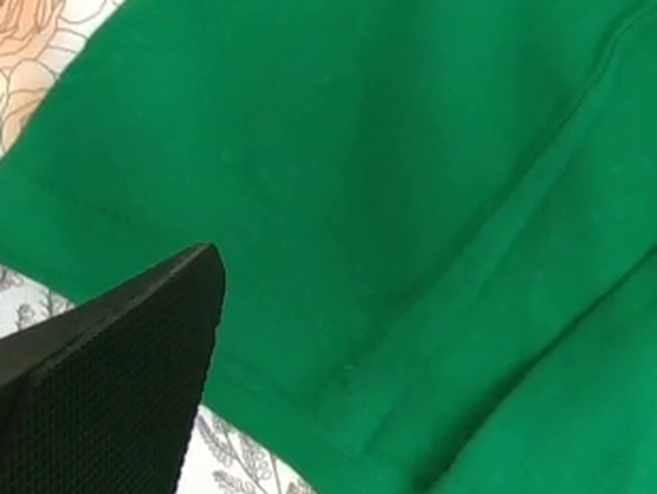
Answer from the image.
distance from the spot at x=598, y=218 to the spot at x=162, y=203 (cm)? 12
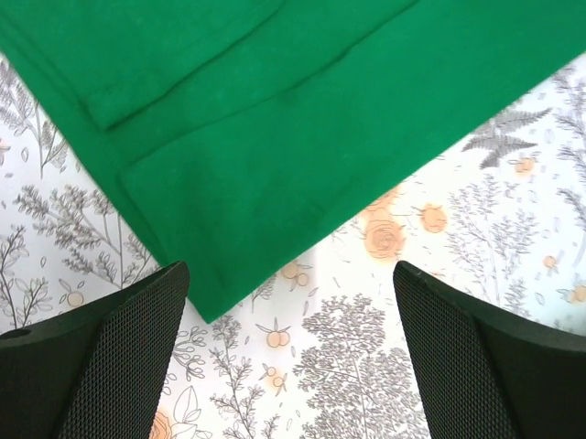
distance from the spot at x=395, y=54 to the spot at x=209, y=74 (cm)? 12
